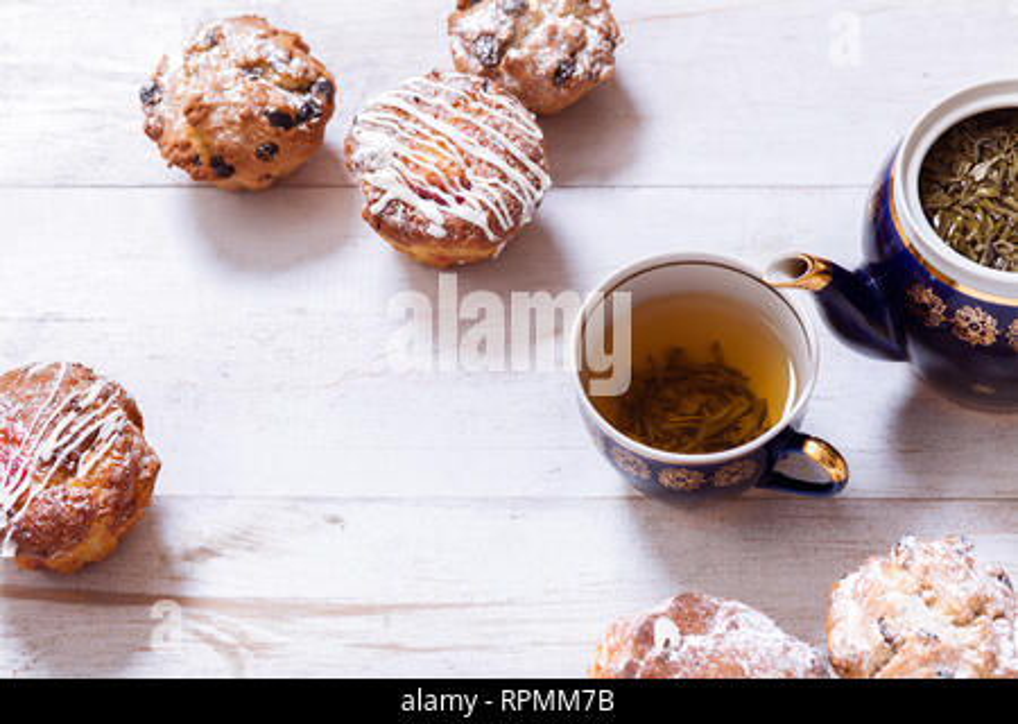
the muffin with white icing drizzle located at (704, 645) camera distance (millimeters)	644
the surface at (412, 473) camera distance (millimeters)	719
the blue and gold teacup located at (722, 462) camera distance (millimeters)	636
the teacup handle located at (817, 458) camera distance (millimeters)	646
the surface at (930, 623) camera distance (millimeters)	634
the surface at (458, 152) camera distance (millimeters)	715
